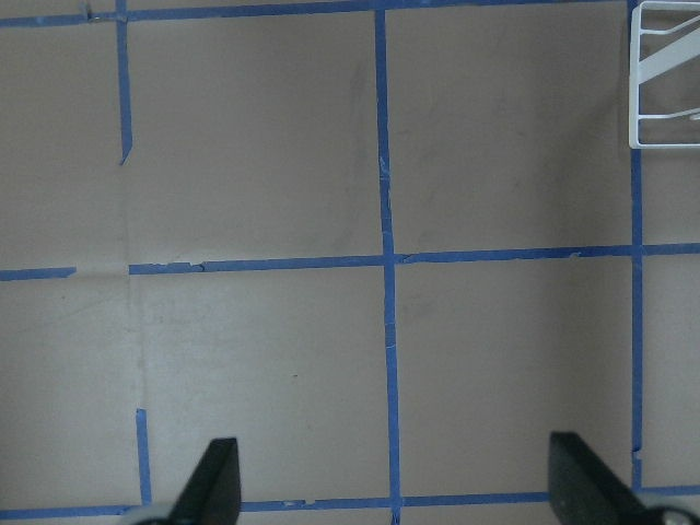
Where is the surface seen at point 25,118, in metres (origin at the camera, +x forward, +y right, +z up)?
(0.483, -0.311, 0.137)

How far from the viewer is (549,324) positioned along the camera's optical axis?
19.31 inches

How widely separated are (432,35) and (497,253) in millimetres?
214

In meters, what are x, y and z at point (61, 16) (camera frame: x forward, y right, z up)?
(0.477, -0.274, 0.232)

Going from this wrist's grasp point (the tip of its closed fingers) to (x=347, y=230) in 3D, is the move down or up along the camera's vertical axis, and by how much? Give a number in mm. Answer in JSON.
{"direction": "up", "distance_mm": 89}

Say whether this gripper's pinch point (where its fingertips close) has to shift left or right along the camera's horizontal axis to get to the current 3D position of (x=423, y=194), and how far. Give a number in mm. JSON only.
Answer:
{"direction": "right", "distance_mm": 56}

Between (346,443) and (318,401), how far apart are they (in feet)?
0.16

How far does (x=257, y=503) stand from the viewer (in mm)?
501

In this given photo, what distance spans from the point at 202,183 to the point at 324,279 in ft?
0.48

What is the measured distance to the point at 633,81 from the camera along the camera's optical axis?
1.542 ft

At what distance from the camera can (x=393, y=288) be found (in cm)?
48.9

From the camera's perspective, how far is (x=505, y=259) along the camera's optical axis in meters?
0.49

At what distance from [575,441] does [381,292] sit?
35.5cm

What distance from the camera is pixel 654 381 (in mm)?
493

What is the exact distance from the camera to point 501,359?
1.616 ft

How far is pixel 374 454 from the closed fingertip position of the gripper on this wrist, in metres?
0.36

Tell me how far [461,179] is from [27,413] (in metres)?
0.48

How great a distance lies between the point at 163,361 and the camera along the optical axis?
0.49 m

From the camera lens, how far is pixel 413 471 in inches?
19.65

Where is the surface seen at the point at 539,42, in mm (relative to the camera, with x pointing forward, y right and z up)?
(476, 176, 207)

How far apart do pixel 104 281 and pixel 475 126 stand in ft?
1.26

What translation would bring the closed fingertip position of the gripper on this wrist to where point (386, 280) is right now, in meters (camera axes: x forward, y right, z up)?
(0.329, 0.021, 0.040)
